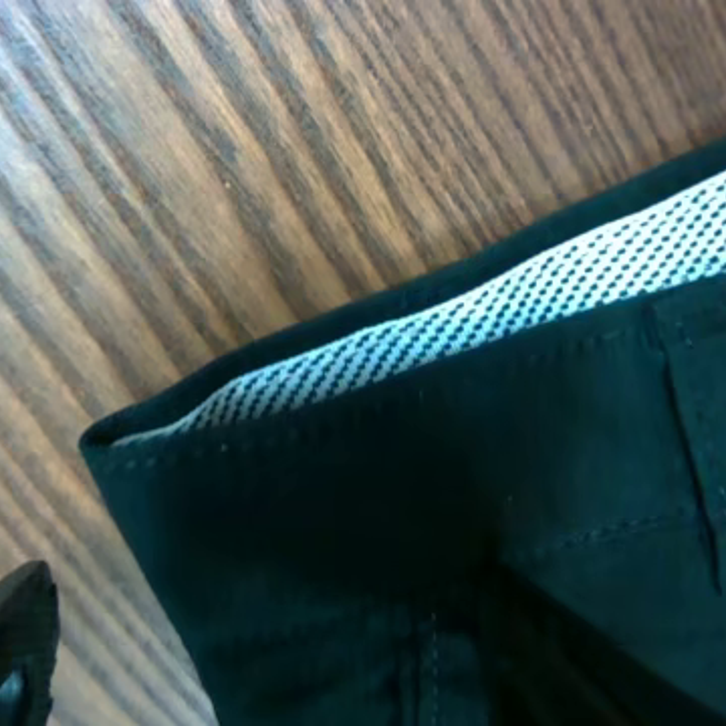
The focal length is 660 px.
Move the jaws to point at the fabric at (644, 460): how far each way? Right 2.1 in, then up 0.8 in
